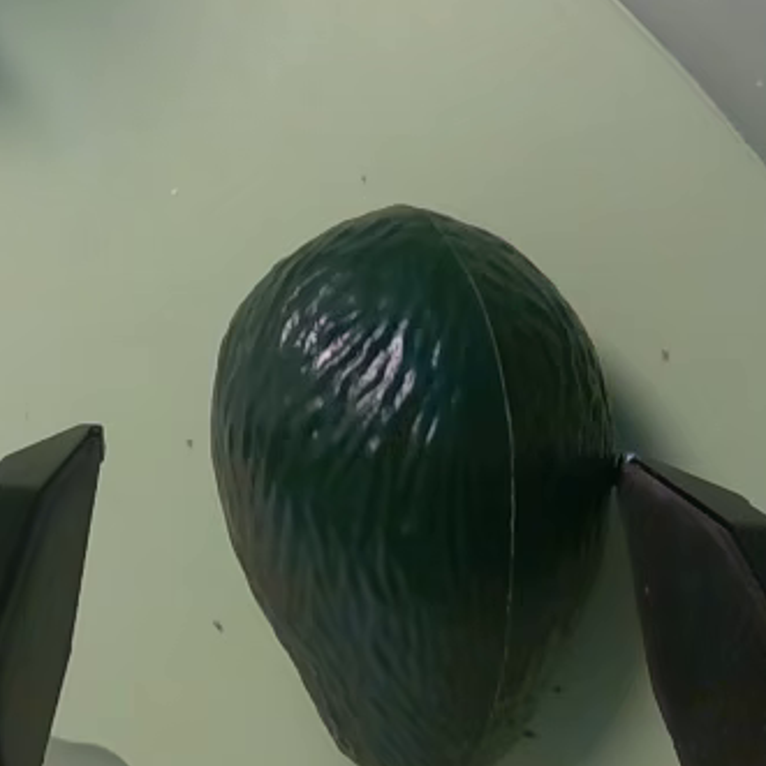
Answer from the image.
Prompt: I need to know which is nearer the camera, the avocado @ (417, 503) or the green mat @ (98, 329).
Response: The avocado

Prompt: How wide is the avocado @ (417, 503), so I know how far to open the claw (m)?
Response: About 0.058m

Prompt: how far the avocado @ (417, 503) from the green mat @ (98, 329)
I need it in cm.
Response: About 12.3cm

